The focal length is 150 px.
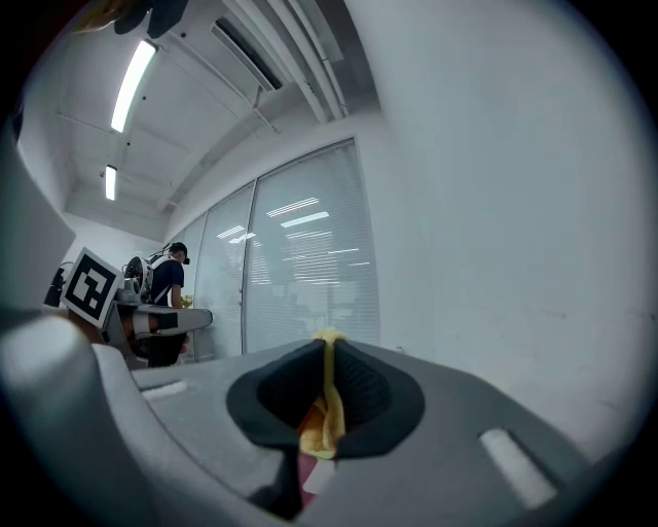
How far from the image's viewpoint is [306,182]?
1.129 meters

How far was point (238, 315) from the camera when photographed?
1.133 metres

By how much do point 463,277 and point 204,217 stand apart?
8.482ft

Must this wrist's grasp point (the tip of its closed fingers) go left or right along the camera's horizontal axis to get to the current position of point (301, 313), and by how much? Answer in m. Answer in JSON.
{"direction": "left", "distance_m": 0.172}

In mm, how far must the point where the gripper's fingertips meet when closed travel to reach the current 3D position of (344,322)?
758

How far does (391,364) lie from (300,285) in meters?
0.922

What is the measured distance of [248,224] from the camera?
1279 mm

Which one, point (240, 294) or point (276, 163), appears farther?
point (276, 163)

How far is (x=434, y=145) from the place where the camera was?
323 millimetres

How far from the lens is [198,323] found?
15.6 cm

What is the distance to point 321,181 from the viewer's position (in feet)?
3.527

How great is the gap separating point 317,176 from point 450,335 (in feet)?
4.084

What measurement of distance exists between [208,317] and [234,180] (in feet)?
6.585

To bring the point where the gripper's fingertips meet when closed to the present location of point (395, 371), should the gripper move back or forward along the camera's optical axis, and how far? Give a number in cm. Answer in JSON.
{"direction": "back", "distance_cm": 4.6}

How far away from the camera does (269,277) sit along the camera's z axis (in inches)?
42.17

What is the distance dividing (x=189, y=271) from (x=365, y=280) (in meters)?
2.214

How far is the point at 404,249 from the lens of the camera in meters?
0.743

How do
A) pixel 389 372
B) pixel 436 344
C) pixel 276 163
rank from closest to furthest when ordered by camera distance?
pixel 389 372, pixel 436 344, pixel 276 163

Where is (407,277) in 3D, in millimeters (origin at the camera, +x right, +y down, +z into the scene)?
(377, 72, 712)

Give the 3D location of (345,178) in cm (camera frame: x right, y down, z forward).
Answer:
(10.6, -58.7, 99.9)

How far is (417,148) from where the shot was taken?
46.8 centimetres

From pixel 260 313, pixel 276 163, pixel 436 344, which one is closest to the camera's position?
pixel 436 344

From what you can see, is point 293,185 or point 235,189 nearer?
point 293,185

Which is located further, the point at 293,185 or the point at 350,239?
the point at 293,185

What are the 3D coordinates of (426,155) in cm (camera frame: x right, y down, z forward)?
(31.7, -35.6, 40.7)

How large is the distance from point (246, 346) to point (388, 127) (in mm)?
2043

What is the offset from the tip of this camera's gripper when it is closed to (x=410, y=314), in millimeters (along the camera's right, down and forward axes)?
(389, 194, 565)
